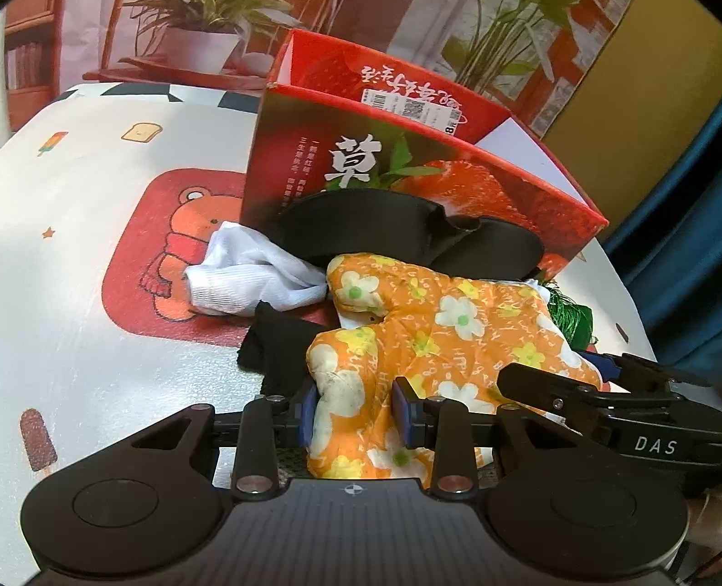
1. Tell me: point 527,240 or point 524,51, which is nearer the camera?
point 527,240
2. How far is point 142,323 from me, looking through this camera? A rough figure will do.
~18 cm
3. How much is the distance from point 524,51 to point 493,180? A rough figure will do.
~53 cm
4. Depth comparison between point 617,357 and point 516,570: which is farther?
point 617,357
5. What's the spatial distance between point 142,323 and point 617,357? A rough figure will do.
~32 cm
6. Tell me how far it is between point 516,570 and point 527,240. A rough figure will do.
~26 cm
7. Estimate how far from the lens point 493,180 is. A rough figure will do.
~21 cm
